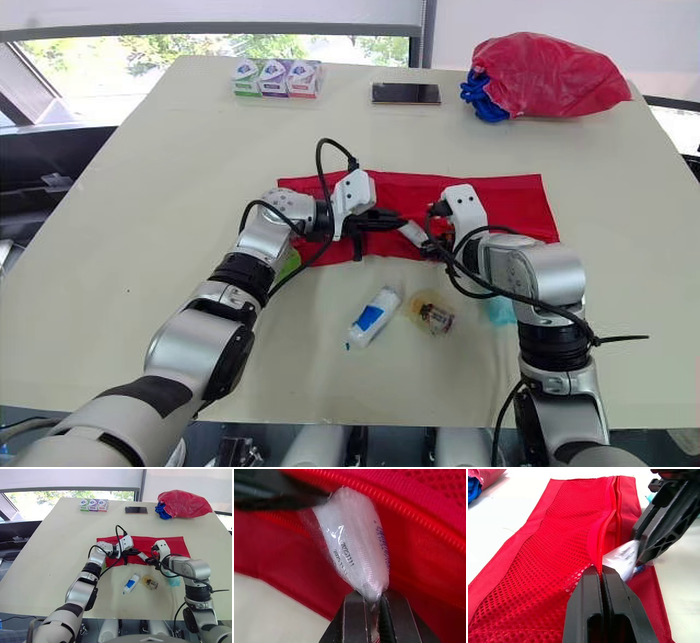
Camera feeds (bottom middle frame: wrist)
(1) I'd like to know the width of the sachet at 353,541. Give it in centimetres. Answer in a sentence.
Solution: Measured across, the sachet at 353,541 comes to 2.5 cm.
(2) What's the distance to the sachet at 353,541 from the camera position? Give it in centimetres. Answer in a sentence.
Solution: Along the camera's viewing axis, the sachet at 353,541 is 8.2 cm out.
